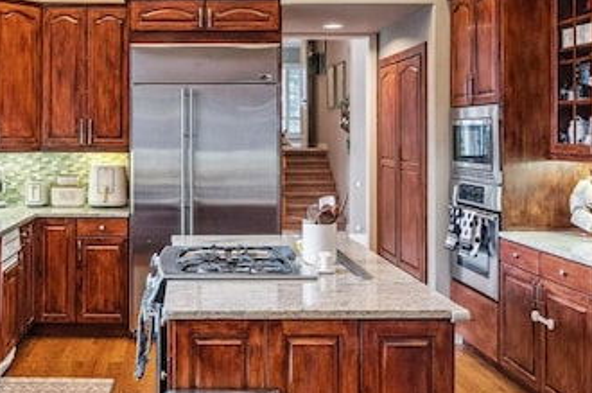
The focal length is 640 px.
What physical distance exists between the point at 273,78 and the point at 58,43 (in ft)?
5.72

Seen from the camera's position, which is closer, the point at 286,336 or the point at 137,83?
the point at 286,336

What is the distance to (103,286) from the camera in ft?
15.5

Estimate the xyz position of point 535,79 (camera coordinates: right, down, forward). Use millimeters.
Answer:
(1440, -728, 4180)

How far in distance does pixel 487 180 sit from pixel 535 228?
15.5 inches

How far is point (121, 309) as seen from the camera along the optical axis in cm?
478

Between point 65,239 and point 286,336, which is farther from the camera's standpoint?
point 65,239

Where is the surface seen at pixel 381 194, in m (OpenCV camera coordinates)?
(0.74, -0.03, 6.05)

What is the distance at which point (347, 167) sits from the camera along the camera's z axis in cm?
988

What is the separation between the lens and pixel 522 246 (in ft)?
13.0

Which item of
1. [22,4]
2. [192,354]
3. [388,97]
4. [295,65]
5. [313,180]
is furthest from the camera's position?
[295,65]

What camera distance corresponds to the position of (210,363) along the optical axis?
227cm

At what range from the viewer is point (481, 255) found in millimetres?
4404

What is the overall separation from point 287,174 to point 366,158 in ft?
16.1

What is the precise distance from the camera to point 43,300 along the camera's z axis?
4646mm

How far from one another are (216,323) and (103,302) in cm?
278

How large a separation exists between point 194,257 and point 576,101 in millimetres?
2441

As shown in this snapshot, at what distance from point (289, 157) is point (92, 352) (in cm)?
736

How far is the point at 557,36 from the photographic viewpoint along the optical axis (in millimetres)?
4123

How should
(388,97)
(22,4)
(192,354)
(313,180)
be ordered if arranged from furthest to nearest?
(313,180) > (388,97) > (22,4) > (192,354)

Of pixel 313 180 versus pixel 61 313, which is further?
pixel 313 180

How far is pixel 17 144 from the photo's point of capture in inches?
185

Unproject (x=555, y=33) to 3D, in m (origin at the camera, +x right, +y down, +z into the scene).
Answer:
(1.55, -1.00, 4.13)
